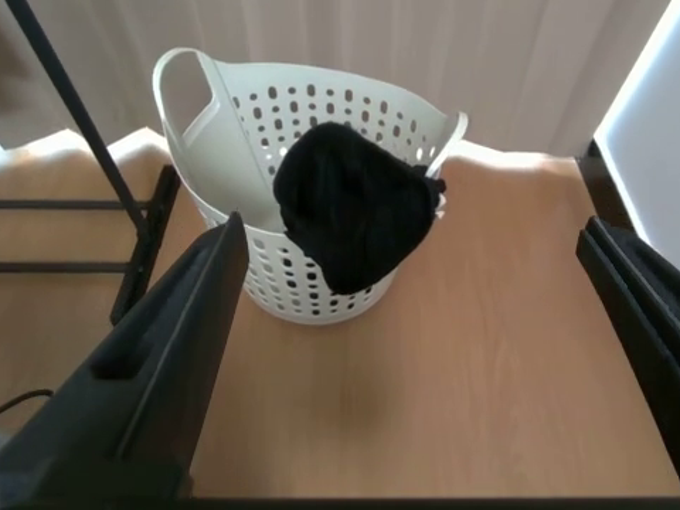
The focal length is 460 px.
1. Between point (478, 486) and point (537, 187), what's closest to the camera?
Point (478, 486)
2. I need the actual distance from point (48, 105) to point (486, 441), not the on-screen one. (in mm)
1117 millimetres
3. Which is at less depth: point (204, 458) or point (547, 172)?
Point (204, 458)
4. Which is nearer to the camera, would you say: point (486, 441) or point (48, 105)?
Point (486, 441)
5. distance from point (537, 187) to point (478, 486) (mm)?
735 millimetres
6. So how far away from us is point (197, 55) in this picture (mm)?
735 millimetres
